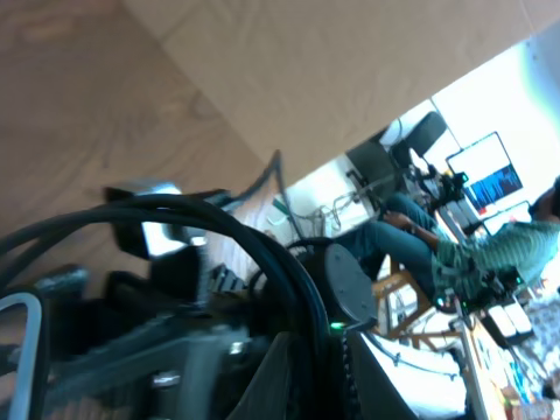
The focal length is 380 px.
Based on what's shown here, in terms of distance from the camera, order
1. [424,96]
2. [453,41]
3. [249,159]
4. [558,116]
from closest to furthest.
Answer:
[453,41] → [424,96] → [249,159] → [558,116]

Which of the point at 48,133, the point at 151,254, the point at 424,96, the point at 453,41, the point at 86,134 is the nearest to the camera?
the point at 151,254

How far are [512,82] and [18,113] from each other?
3.651 meters

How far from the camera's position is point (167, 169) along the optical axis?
61.8 centimetres

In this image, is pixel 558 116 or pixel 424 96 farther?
pixel 558 116

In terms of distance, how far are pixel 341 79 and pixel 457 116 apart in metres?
3.078

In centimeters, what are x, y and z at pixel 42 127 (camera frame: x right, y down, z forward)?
(-28.7, -10.0, 48.1)

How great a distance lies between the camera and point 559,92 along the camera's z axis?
118.34 inches

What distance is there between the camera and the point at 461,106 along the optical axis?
3.325 metres

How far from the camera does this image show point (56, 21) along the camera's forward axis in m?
0.581

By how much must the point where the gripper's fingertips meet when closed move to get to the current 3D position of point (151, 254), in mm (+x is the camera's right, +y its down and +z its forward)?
(-75, -10, 113)

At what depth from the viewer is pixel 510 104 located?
3.176 m

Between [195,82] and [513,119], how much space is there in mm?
3362

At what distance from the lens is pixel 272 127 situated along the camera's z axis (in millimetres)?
826

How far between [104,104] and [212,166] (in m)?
0.209

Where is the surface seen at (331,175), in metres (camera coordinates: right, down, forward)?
(0.481, -0.315, 3.455)

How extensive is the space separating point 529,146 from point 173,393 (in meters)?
3.910

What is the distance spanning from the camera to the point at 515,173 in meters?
3.374

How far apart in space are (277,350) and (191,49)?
769mm

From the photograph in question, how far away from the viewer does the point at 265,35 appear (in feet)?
2.349

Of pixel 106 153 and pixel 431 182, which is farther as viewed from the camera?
pixel 431 182

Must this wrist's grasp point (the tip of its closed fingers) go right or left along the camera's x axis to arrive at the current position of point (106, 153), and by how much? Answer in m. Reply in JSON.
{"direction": "left", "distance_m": 0.244}

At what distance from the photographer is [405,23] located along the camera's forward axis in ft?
2.222

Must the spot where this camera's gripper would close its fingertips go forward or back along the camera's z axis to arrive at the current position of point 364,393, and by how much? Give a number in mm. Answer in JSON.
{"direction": "back", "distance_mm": 36}

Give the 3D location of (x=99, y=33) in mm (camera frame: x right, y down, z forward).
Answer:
(-296, -292, 647)

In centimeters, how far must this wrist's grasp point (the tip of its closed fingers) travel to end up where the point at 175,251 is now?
14.4

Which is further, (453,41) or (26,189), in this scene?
(453,41)
